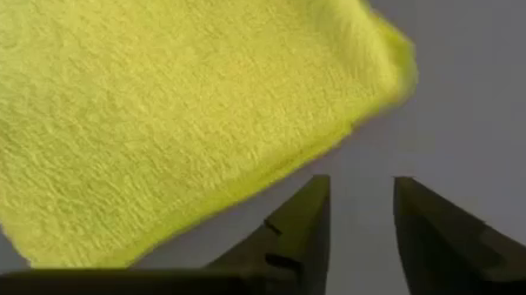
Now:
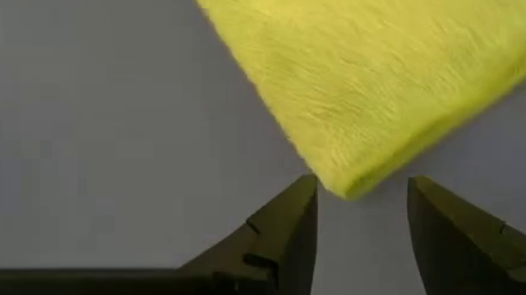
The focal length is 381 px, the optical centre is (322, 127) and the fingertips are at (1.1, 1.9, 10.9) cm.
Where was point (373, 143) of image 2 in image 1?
[120, 245]
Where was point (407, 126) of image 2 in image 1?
[160, 227]
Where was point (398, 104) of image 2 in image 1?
[152, 200]
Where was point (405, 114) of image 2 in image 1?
[159, 213]
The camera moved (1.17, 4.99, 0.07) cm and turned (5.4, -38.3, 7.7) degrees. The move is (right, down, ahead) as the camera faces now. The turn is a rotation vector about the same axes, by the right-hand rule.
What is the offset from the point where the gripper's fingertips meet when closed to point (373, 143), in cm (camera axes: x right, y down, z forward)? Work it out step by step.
In image 1: (120, 245)
Lens distortion: small
Corrected for the turn = (120, 245) rotated by (-5.4, 38.3, -7.7) degrees = (408, 281)
Shift in y = 281 - 143 = 138 px
Pixels from centre = 281 - 127 = 154 px
Depth = (focal length × move down - pixels from centre × move ahead) / shift = (381 × 4.99 - 154 × 0.07) / 138 = (1901.19 - 10.78) / 138 = 1890.41 / 138 = 13.7 cm
Right of the camera = (x - centre x) × depth / focal length = (373 - 322) × 13.7 / 381 = 1.8 cm
Down from the camera = (y - centre y) × depth / focal length = (143 - 127) × 13.7 / 381 = 0.6 cm
Offset = (right, down, depth) - fingertips = (1.8, 0.6, 13.7) - (1.1, 1.9, 10.9) = (0.7, -1.3, 2.8) cm
If I closed now, would that point be between the fingertips? no
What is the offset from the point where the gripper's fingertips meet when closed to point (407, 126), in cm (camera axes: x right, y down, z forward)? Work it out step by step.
In image 1: (160, 227)
Lens distortion: small
Corrected for the turn = (160, 227) rotated by (-5.4, 38.3, -7.7) degrees = (442, 266)
Shift in y = 266 - 126 = 140 px
Pixels from centre = 266 - 127 = 139 px
Depth = (focal length × move down - pixels from centre × move ahead) / shift = (381 × 4.99 - 139 × 0.07) / 140 = (1901.19 - 9.73) / 140 = 1891.46 / 140 = 13.5 cm
Right of the camera = (x - centre x) × depth / focal length = (407 - 322) × 13.5 / 381 = 3.0 cm
Down from the camera = (y - centre y) × depth / focal length = (126 - 127) × 13.5 / 381 = 0.0 cm
Offset = (right, down, depth) - fingertips = (3.0, 0.0, 13.5) - (1.1, 1.9, 10.9) = (1.9, -1.9, 2.6) cm
If I closed now, would that point be between the fingertips? no
